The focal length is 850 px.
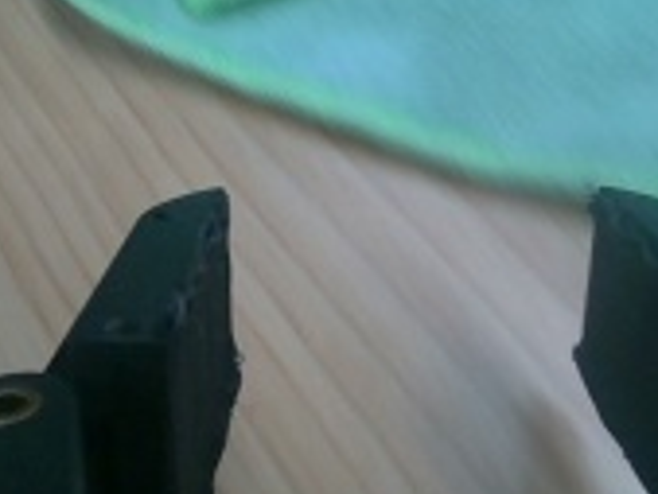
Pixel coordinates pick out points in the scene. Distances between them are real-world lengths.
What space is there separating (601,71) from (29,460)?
13.4 cm

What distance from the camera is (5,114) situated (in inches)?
7.06

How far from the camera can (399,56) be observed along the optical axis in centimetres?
17.1

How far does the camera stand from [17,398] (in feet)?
0.233

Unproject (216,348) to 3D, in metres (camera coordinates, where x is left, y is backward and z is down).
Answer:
(0.012, -0.092, 0.011)

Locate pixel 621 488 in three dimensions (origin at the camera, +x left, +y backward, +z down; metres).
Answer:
(-0.045, -0.131, 0.037)

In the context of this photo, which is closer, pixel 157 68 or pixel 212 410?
pixel 212 410

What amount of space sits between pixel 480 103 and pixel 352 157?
2.7 cm

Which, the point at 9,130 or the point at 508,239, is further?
the point at 9,130

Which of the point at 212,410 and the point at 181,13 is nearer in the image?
the point at 212,410

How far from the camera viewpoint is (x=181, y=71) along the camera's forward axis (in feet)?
0.582

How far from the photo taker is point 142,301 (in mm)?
77

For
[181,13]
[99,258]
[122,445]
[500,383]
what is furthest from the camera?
[181,13]

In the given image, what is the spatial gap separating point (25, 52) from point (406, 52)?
85 mm

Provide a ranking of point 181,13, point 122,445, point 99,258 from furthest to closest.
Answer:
point 181,13
point 99,258
point 122,445

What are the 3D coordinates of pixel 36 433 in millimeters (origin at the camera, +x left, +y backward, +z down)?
(22, -66, 14)

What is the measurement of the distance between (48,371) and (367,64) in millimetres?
113

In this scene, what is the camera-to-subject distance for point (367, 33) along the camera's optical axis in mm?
174

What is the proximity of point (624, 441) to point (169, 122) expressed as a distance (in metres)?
0.112

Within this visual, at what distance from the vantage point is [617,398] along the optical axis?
0.311 feet

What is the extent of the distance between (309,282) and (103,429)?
0.266 feet

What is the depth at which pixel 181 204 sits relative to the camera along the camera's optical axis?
0.100 metres

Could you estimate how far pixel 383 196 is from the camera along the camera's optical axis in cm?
15.8
